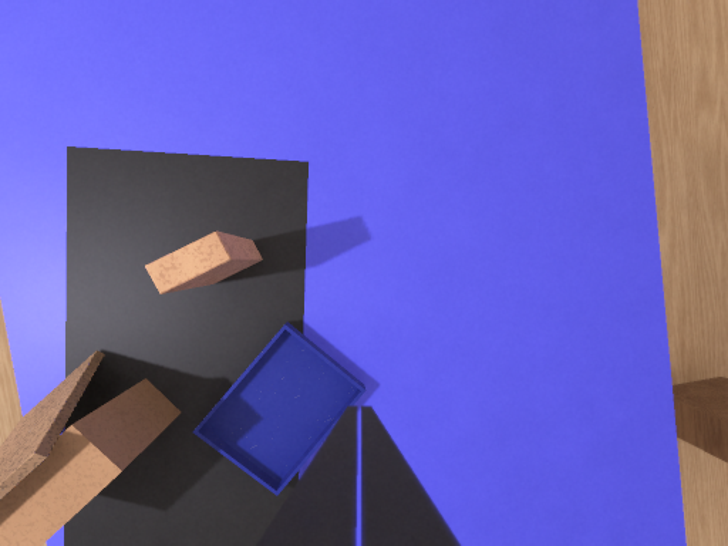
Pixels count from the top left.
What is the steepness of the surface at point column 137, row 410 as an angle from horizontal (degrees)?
approximately 90 degrees
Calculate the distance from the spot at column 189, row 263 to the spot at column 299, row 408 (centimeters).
approximately 17.1 centimeters
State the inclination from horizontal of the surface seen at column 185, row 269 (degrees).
approximately 0 degrees
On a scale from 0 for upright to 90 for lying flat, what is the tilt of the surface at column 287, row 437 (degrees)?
approximately 90 degrees
